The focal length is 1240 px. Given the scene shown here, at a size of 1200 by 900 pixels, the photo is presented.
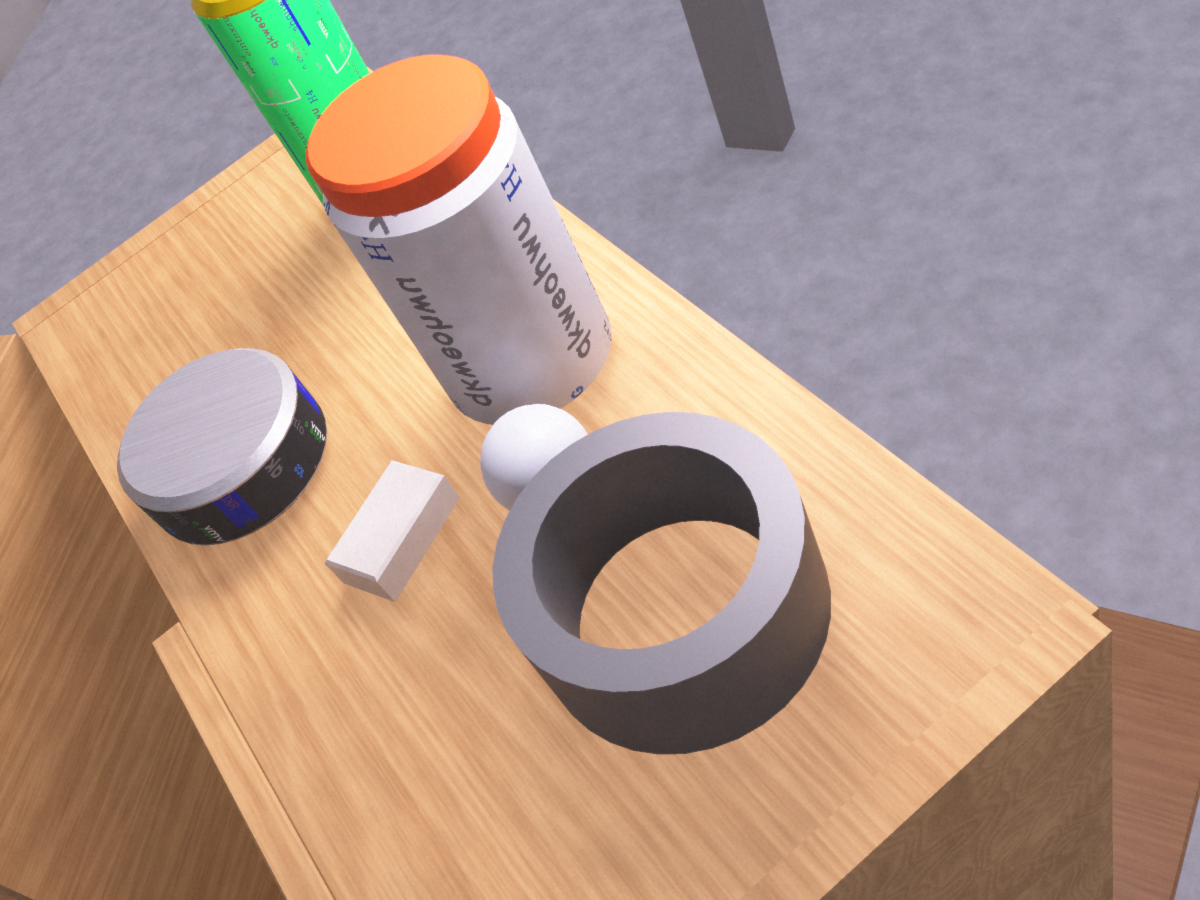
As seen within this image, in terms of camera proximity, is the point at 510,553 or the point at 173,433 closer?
the point at 510,553

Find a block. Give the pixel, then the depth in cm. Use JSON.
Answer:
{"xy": [393, 530], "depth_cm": 47.4}

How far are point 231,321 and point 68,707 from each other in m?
0.247

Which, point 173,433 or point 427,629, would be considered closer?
point 427,629

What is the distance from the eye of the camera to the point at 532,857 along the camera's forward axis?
399 millimetres

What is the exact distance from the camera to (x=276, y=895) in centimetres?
85.6

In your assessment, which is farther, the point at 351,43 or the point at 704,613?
the point at 351,43

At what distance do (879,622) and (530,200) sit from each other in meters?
0.189

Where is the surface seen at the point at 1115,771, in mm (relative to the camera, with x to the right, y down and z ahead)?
(402, 250, 968)

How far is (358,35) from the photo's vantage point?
380.1cm

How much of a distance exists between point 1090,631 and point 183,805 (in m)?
0.589

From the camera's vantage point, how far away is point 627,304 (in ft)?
1.745

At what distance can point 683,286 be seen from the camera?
8.950 feet

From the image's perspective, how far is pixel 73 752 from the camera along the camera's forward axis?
0.690 meters

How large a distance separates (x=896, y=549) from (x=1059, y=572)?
1775 mm

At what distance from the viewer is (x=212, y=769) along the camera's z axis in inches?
31.49

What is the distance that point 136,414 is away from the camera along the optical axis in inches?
21.17

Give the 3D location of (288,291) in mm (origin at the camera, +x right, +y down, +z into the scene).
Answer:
(-154, -78, 612)
